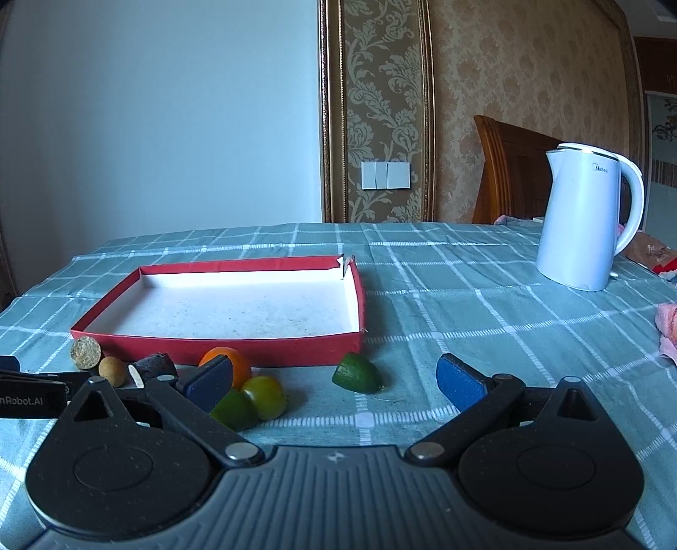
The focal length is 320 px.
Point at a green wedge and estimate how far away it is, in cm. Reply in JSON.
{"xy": [358, 372], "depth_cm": 23.4}
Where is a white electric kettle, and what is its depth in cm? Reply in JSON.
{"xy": [588, 220], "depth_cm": 36.9}
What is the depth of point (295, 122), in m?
0.892
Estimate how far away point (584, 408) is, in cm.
6.2
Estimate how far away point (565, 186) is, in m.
0.388
